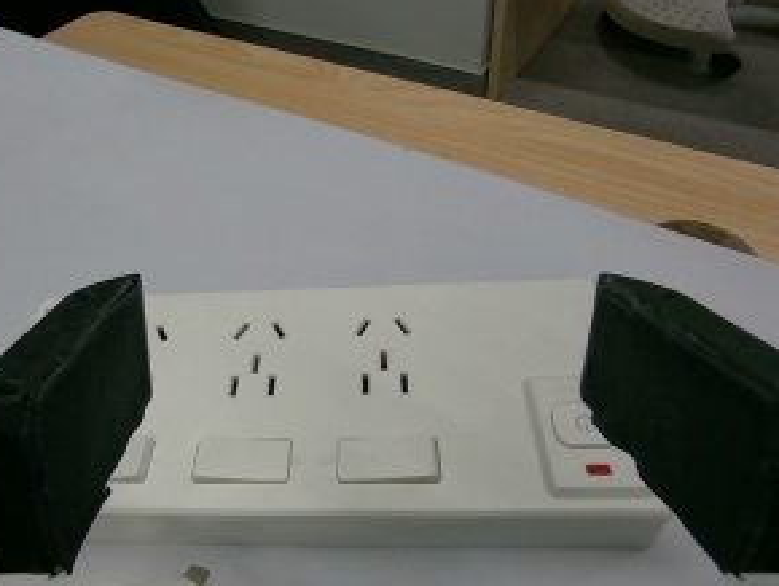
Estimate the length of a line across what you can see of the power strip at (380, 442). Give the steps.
Physical span ≈ 8.6 cm
Opposite edges: (379, 545), (382, 289)
Span in pixels = √((382 − 379)² + (545 − 289)²) = 256 px
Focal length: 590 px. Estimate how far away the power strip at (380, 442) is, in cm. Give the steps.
Distance = focal length × physical span ÷ span in pixels = 590 × 8.6 ÷ 256 = 19.8 cm
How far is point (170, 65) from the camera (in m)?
0.467
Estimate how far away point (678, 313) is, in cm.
8.4
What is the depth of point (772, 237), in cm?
27.1
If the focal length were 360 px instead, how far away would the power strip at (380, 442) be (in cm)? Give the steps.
Distance = focal length × physical span ÷ span in pixels = 360 × 8.6 ÷ 256 = 12.1 cm
